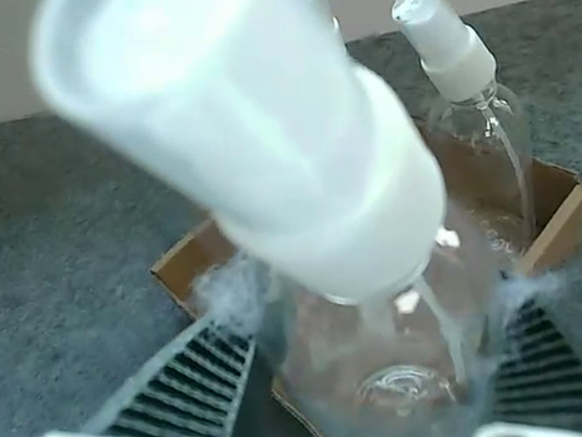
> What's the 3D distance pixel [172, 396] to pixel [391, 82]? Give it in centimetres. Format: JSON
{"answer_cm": 33.8}
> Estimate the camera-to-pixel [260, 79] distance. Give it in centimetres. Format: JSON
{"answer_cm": 6.1}
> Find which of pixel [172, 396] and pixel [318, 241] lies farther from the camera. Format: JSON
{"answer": "pixel [172, 396]"}
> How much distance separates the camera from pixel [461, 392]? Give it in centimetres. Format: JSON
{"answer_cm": 10.2}
